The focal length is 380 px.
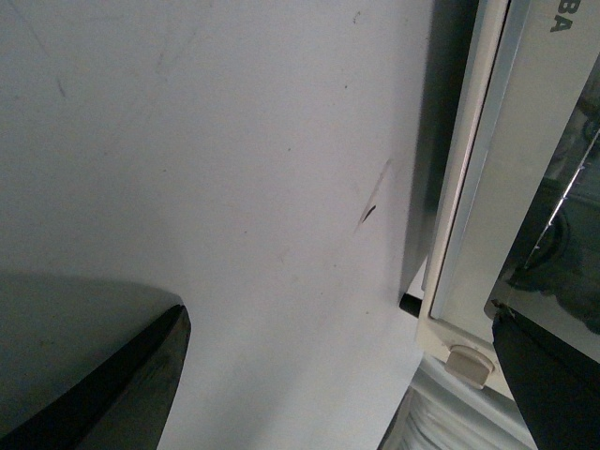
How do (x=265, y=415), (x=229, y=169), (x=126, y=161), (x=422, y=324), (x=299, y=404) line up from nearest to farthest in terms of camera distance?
(x=126, y=161), (x=229, y=169), (x=265, y=415), (x=299, y=404), (x=422, y=324)

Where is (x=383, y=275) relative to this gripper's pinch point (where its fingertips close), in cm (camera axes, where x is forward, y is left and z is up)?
(16.5, -5.1, -1.1)

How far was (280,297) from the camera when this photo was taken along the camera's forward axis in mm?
145

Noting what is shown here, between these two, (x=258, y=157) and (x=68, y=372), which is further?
(x=258, y=157)

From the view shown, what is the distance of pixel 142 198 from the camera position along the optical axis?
0.08m

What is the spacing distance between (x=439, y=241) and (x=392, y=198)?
0.159 feet

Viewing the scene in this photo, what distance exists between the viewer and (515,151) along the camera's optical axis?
17.2 cm

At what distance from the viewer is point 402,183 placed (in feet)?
0.72

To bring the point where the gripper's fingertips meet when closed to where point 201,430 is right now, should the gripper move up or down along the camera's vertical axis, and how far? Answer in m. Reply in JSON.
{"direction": "down", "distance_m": 0.050}

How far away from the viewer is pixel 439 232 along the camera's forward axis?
23.1 centimetres

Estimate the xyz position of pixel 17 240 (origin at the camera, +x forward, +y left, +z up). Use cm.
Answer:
(6.0, 4.6, -0.2)

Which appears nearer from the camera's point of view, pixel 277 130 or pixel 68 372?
pixel 68 372

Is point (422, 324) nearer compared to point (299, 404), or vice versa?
point (299, 404)

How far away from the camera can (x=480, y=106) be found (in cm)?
16.7

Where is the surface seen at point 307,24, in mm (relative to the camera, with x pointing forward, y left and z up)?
(98, -2, 54)

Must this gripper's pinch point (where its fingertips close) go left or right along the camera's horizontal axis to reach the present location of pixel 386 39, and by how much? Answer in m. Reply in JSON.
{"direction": "right", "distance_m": 0.023}

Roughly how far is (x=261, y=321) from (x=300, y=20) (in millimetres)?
99

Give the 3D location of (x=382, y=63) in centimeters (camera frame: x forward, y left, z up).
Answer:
(14.2, -3.2, 6.4)

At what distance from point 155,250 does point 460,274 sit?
21.5 centimetres

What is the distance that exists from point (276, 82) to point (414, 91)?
108mm

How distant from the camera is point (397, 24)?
0.459 ft

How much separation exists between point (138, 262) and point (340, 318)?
155 millimetres

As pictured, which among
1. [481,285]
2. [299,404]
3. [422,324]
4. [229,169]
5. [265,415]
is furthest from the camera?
[422,324]

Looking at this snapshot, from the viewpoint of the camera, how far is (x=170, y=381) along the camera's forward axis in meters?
0.09

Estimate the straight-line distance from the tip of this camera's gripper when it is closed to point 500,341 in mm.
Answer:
44

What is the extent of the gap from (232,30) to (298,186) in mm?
55

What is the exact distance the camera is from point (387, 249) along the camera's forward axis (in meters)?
0.25
